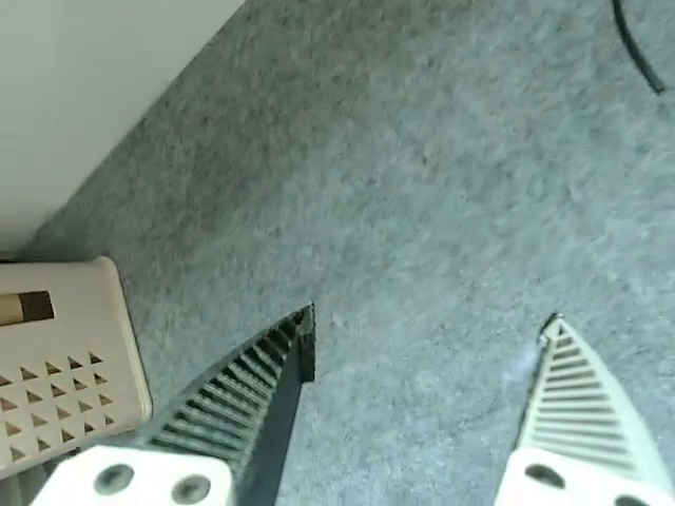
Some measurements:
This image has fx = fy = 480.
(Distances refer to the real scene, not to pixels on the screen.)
| the spot at <186, 56> distance from the spot at <131, 134> | 8.0 centimetres |
| lens-to-spot at <462, 217> distance | 23.8 centimetres |
| measured depth of the spot at <273, 236> | 29.7 centimetres |
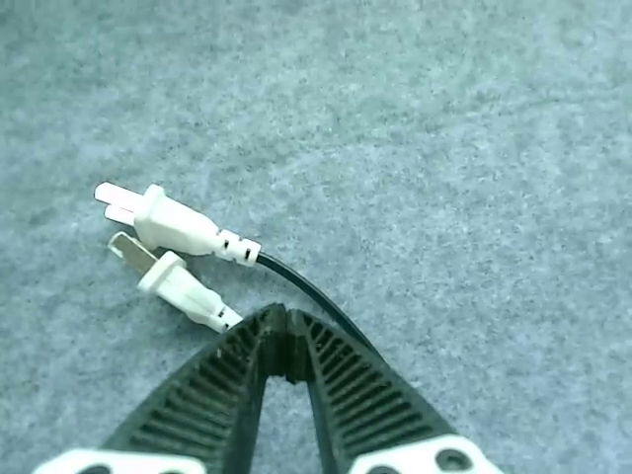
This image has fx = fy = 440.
| the spot at <52, 204> distance from the spot at <144, 303> | 4.8 centimetres |
| lens-to-spot at <52, 204> distance | 15.2 centimetres |
| measured depth of the spot at <144, 303> | 14.4 centimetres |
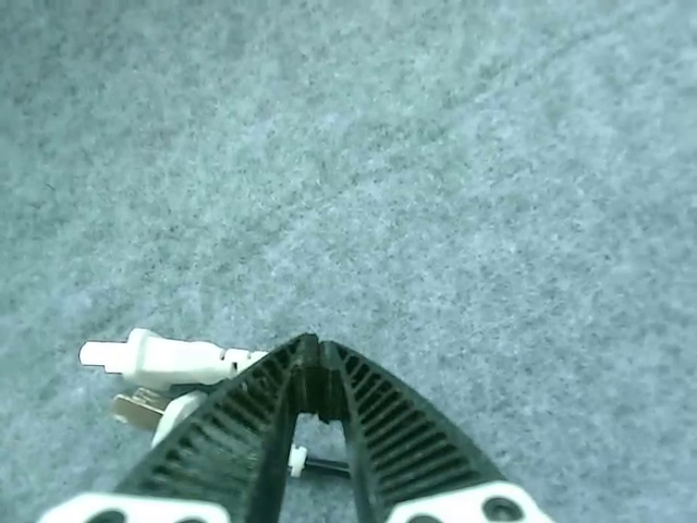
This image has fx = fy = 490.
| the spot at <370, 112> distance from the spot at <650, 116> | 12.4 centimetres |
| lens-to-spot at <164, 20> distance | 27.4 centimetres |
| measured depth of the spot at <659, 241> | 19.8 centimetres |
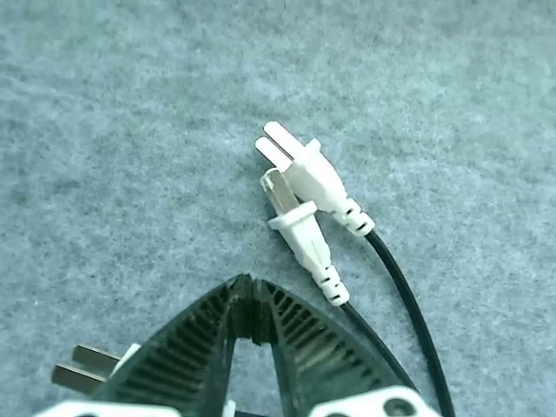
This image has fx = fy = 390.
| the spot at <142, 387> distance from the spot at <492, 293> | 13.0 centimetres |
| lens-to-spot at <541, 258> distance | 15.9 centimetres |
| measured depth of the spot at <227, 115> | 15.0 centimetres |
